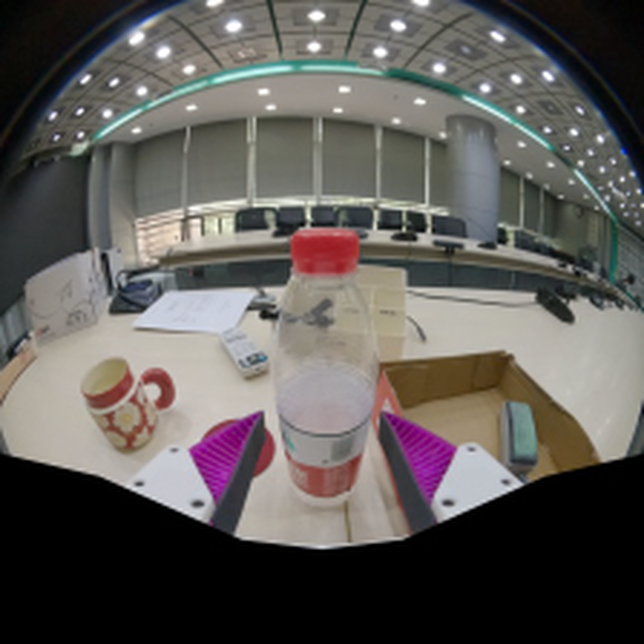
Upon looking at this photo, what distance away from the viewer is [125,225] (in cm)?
325.7

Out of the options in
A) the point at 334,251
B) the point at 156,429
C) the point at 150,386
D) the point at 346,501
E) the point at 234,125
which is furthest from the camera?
the point at 234,125

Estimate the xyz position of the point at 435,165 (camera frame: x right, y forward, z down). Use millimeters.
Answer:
(2587, 4541, -3588)

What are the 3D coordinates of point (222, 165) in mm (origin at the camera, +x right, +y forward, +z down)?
(-1883, 3749, -2902)

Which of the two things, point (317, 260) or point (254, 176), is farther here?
point (254, 176)

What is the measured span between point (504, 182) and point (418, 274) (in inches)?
234.86

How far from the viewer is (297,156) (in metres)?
4.034

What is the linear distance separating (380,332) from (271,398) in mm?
197

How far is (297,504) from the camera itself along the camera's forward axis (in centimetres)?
18.7

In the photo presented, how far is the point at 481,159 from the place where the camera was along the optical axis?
2.667 metres

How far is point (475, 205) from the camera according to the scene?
306.9 cm

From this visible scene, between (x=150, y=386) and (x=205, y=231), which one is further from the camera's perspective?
(x=205, y=231)

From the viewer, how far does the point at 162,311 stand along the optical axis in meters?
0.542

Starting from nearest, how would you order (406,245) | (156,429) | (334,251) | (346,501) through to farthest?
1. (334,251)
2. (346,501)
3. (156,429)
4. (406,245)

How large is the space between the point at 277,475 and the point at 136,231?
5430 millimetres

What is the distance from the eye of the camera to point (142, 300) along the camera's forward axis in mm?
579

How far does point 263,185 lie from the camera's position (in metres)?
4.137

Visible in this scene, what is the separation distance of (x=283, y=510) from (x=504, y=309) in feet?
2.487

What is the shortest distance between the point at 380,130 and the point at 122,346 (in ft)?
18.640

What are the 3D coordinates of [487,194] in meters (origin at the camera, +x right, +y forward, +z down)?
(2.557, 2.902, -1.977)

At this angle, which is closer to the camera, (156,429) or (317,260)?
(317,260)

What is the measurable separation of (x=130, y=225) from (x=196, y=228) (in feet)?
4.780

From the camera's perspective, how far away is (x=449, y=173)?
324.7 centimetres
